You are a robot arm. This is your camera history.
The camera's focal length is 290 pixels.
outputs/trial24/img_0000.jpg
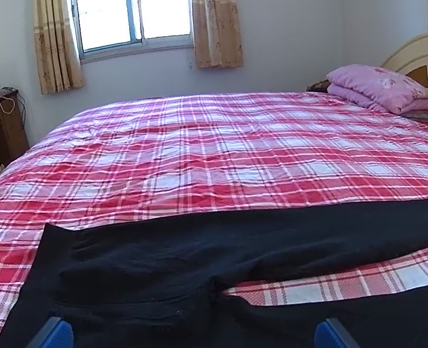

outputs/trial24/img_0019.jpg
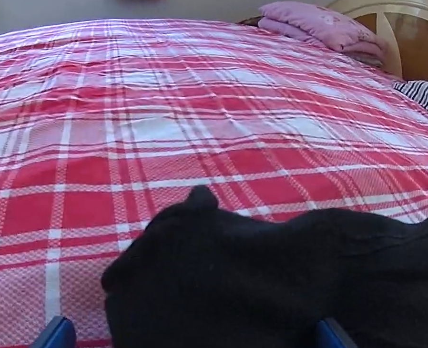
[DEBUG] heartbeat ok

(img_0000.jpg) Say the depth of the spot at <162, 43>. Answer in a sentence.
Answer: The camera is 2184 mm from the spot at <162, 43>.
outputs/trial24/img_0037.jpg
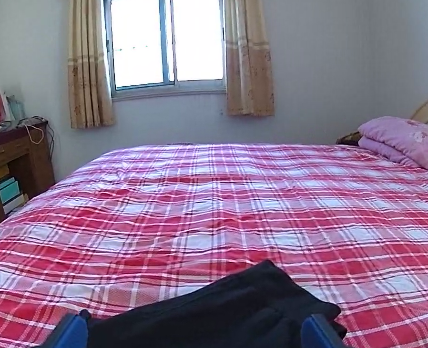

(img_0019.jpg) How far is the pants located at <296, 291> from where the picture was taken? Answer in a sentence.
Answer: It's about 100 mm away.
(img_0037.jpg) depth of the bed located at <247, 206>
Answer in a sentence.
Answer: It's roughly 676 mm from the lens.
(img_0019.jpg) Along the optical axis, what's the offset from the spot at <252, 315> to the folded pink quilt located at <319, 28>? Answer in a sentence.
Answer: The folded pink quilt located at <319, 28> is 995 mm farther back.
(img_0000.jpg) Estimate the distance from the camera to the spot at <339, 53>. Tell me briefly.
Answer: Maybe 2246 mm.
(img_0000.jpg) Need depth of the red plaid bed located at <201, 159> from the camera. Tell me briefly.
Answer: About 666 mm.
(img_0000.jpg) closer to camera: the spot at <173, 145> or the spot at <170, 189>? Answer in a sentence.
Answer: It looks like the spot at <170, 189> is nearer.
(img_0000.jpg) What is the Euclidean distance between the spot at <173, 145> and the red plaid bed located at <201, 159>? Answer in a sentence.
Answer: The distance is about 133 mm.
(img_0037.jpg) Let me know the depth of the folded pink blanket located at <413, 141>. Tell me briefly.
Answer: 1134 mm, roughly.
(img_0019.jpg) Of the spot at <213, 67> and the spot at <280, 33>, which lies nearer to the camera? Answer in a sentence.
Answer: The spot at <213, 67> is closer.
